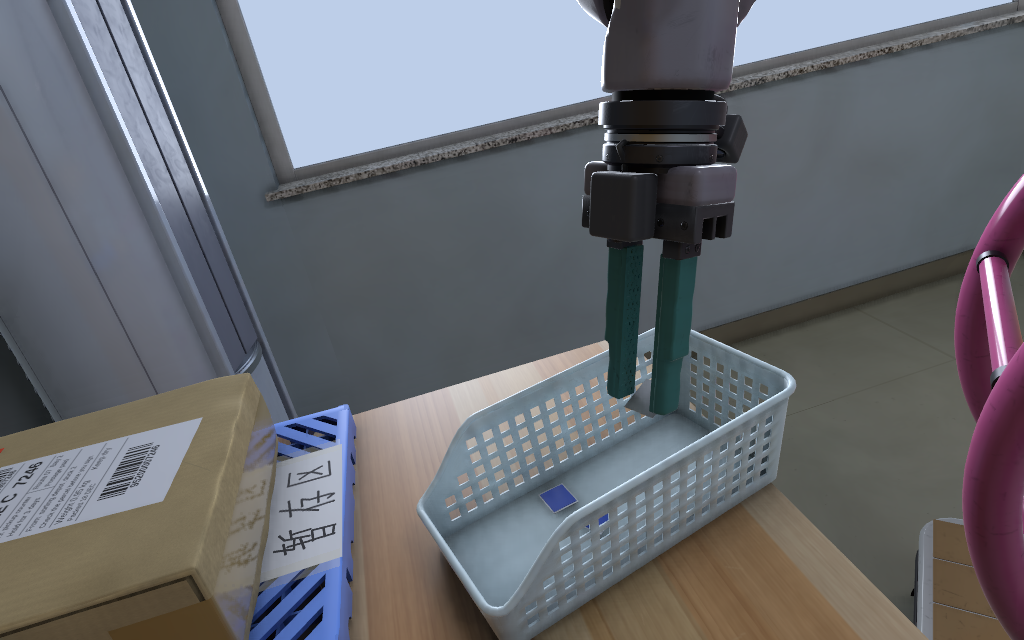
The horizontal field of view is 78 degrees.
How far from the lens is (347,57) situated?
1.543 meters

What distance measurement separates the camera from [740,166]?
72.57 inches

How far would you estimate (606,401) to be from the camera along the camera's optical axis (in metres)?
0.547

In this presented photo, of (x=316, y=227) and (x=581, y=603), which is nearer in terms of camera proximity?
(x=581, y=603)

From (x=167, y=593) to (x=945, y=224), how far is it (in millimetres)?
2466

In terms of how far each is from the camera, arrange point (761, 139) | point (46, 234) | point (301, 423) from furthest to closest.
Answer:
point (761, 139)
point (46, 234)
point (301, 423)

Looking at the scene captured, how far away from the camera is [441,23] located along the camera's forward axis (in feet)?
5.141

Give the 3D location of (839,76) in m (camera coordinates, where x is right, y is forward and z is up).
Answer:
(0.938, 1.812, 0.697)

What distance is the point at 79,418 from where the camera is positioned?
0.552 meters

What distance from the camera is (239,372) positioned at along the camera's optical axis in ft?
3.993

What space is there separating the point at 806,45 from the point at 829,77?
0.121 m

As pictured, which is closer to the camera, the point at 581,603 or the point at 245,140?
the point at 581,603

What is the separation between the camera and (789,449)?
1.596 meters

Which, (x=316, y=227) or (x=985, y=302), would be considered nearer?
(x=985, y=302)

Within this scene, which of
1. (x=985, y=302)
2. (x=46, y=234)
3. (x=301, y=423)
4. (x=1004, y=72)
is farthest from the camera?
(x=1004, y=72)

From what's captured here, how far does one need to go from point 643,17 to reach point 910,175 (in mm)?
2107

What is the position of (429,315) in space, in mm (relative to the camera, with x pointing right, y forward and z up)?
(-231, 1774, 13)

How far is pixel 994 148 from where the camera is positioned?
6.745ft

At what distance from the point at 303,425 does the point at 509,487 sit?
24.0cm

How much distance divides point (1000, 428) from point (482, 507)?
0.473m

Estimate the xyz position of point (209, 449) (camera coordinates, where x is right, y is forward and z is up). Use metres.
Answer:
(-0.224, 0.468, -0.096)

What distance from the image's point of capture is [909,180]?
201.9 cm

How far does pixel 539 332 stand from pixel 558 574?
1.498m
